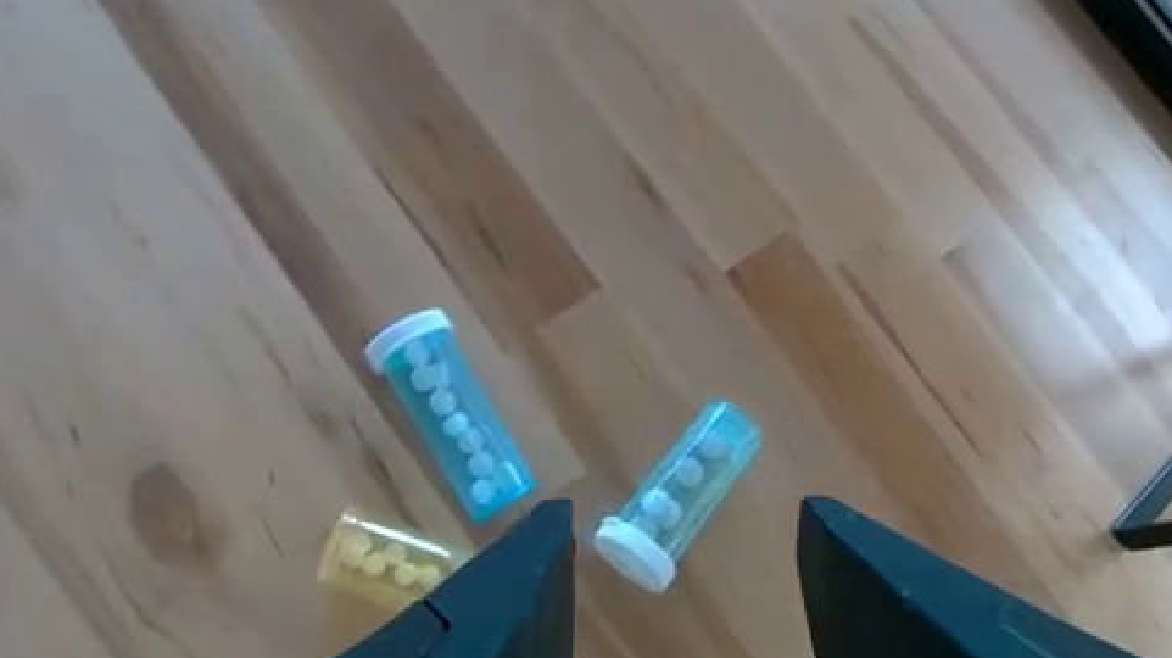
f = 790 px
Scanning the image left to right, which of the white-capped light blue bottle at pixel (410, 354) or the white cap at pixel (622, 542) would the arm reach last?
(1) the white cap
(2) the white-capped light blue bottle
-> 1
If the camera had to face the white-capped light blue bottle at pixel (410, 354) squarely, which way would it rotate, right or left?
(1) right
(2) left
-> 2
